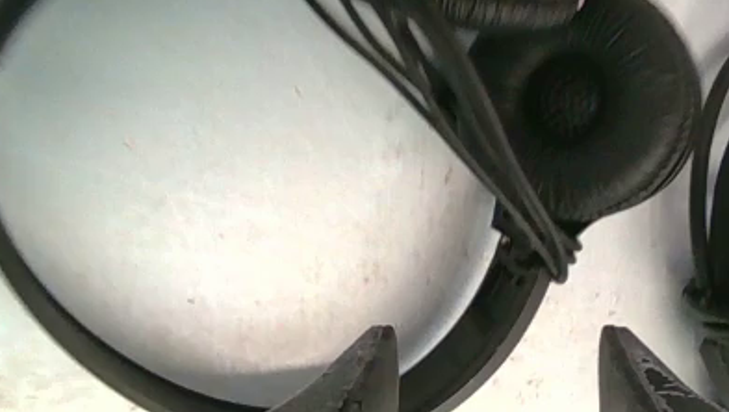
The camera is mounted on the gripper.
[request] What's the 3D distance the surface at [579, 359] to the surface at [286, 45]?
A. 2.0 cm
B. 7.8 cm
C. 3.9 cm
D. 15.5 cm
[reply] D
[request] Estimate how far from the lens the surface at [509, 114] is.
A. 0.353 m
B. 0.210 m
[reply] B
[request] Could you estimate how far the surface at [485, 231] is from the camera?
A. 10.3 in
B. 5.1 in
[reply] A
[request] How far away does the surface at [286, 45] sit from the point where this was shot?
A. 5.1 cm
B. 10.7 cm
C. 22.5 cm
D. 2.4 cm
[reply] C
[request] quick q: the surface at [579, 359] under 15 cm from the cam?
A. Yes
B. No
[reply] B
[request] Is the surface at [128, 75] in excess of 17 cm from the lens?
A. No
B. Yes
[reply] B
